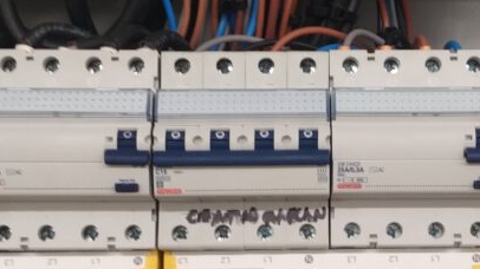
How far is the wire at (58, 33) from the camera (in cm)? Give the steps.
Edge pixels: (22, 36), (96, 36)
Real span ≈ 3.4 cm
Span in pixels = 96 − 22 = 74 px
Focal length ≈ 980 px
Distance = focal length × real span ÷ span in pixels = 980 × 3.4 ÷ 74 = 45.0 cm
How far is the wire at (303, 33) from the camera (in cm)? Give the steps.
Edge pixels: (272, 44), (346, 33)
Real span ≈ 3.4 cm
Span in pixels = √((346 − 272)² + (44 − 33)²) = 75 px
Distance = focal length × real span ÷ span in pixels = 980 × 3.4 ÷ 75 = 44.4 cm
